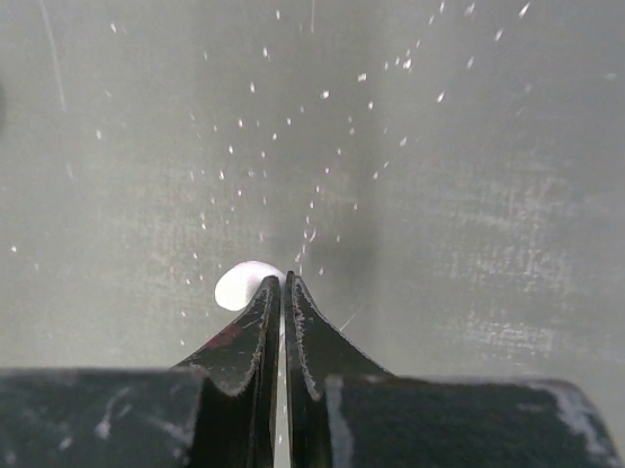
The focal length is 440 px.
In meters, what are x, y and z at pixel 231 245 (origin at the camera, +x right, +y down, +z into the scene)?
(-0.036, 0.005, 0.193)

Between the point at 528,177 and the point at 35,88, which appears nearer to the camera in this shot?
the point at 528,177

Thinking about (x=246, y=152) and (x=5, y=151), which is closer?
(x=246, y=152)

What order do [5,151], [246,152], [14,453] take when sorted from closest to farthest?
[14,453]
[246,152]
[5,151]

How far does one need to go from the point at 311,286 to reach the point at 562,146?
10.9cm

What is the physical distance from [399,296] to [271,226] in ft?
0.20

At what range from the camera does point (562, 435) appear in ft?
0.11

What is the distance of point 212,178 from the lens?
190mm

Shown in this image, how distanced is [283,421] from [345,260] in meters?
0.10

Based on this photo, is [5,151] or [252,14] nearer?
[252,14]

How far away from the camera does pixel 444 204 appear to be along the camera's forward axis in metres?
0.17

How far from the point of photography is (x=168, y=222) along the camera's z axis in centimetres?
19.8

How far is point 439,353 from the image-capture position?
18.0cm

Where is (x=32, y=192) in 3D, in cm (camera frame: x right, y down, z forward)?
(-13.9, -2.0, 21.1)

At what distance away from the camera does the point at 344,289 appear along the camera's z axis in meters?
0.18

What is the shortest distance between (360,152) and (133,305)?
0.13 meters

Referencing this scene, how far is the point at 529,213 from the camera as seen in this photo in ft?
0.55

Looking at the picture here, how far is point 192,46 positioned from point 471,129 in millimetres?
119

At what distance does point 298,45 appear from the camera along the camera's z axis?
6.88 inches

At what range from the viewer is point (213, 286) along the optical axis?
0.647ft

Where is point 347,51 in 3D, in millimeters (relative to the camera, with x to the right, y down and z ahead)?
(14, -72, 171)

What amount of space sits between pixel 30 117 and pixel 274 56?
125 mm

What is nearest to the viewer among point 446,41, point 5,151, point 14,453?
point 14,453
